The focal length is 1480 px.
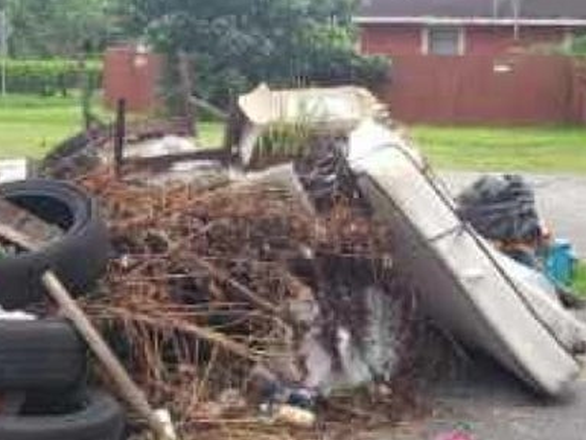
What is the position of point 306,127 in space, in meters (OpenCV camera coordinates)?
(0.08, -0.54, 8.71)

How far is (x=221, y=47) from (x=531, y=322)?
24.7 meters

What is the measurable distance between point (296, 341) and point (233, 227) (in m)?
0.66

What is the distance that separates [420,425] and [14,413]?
2171 millimetres

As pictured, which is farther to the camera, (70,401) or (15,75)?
(15,75)

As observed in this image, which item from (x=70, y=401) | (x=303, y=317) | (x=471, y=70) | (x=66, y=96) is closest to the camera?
(x=70, y=401)

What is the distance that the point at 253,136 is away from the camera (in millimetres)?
8717

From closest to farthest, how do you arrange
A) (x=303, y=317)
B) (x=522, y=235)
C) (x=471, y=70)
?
(x=303, y=317), (x=522, y=235), (x=471, y=70)

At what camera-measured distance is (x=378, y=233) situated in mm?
7657

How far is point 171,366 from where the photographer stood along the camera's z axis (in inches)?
273

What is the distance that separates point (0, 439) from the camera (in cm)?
559

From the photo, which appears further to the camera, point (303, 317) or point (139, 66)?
point (139, 66)

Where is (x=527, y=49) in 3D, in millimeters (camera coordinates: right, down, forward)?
(6101, -4434, 38606)

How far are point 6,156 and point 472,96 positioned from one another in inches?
682

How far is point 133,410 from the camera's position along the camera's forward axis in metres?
6.41

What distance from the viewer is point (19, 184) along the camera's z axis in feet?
24.9

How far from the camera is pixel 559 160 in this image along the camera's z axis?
2571cm

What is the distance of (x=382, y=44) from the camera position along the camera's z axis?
50278mm

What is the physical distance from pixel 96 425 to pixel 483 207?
16.4 ft

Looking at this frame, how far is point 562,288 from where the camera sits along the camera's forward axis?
11.0 metres

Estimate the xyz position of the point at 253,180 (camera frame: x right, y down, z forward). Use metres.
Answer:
(-0.21, -0.21, 7.97)

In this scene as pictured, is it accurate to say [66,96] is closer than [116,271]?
No

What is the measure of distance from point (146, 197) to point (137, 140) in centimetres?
141
